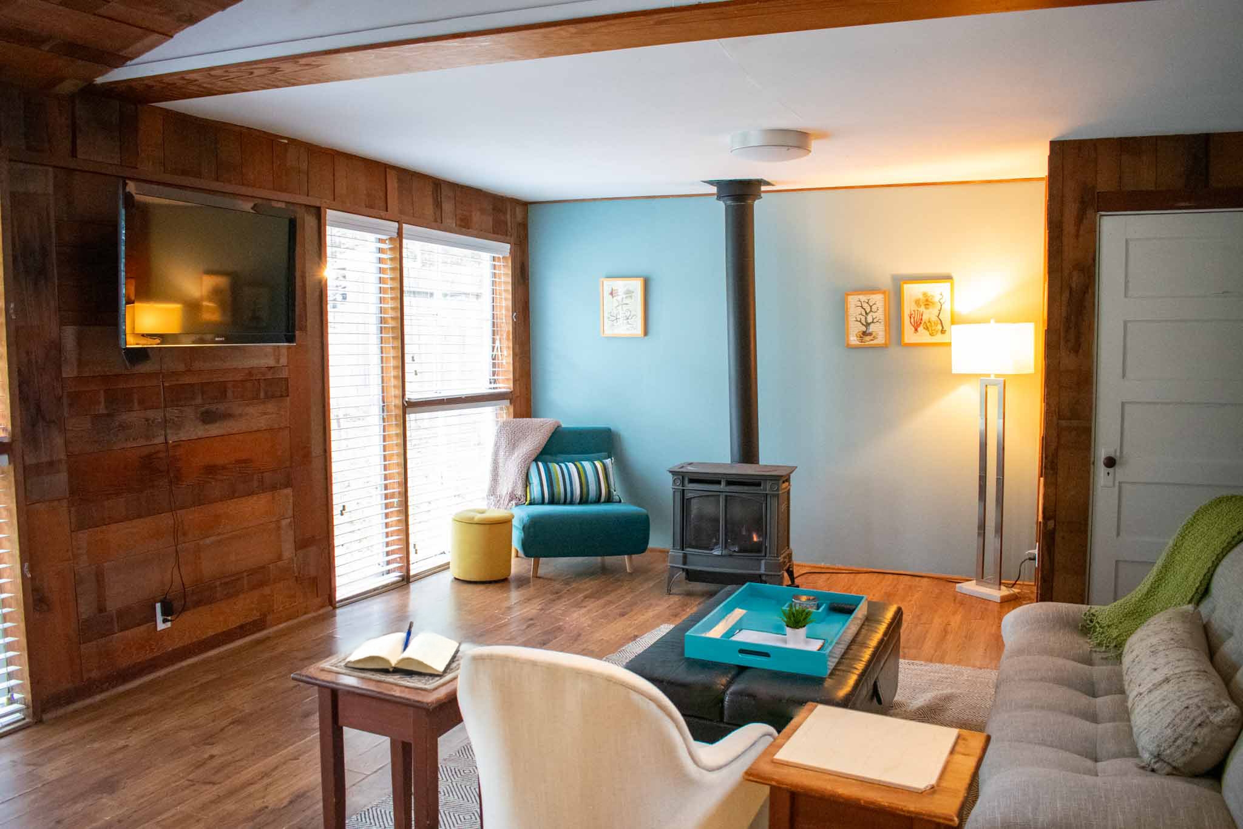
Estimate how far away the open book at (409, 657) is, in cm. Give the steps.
Edge pixels: (354, 650), (455, 658)
Actual size ≈ 25.3 cm
Apparent size = sqrt((455 - 354)^2 + (658 - 650)^2) = 101 px
Focal length ≈ 970 px
Distance from the camera = focal length * actual size / apparent size = 970 * 25.3 / 101 = 243.0 cm
